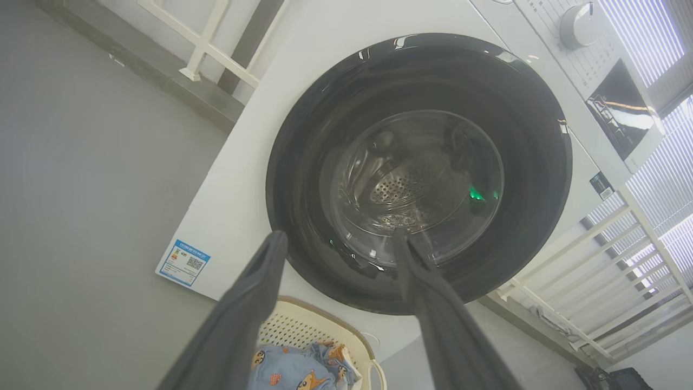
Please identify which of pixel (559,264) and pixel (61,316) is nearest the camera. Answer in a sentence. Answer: Pixel (61,316) is closer to the camera.
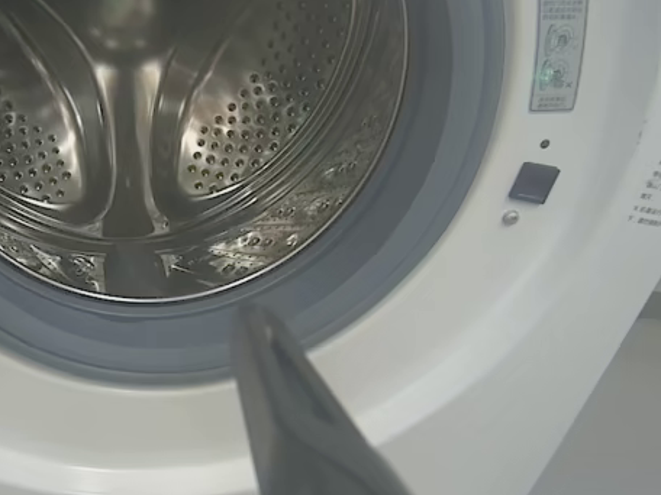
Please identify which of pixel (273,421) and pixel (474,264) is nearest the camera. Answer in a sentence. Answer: Pixel (273,421) is closer to the camera.
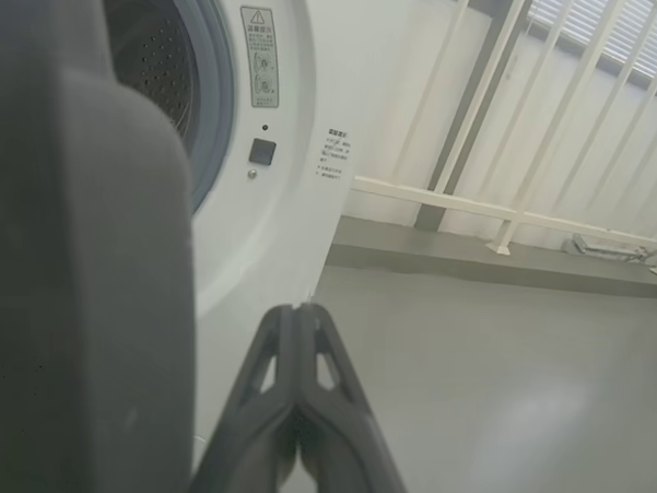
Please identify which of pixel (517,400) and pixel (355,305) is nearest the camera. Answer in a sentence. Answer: Pixel (517,400) is closer to the camera.
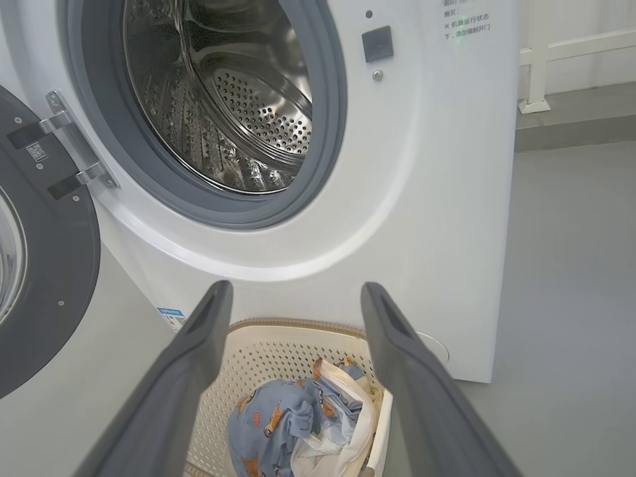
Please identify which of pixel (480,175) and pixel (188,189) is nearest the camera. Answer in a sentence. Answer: Pixel (480,175) is closer to the camera.
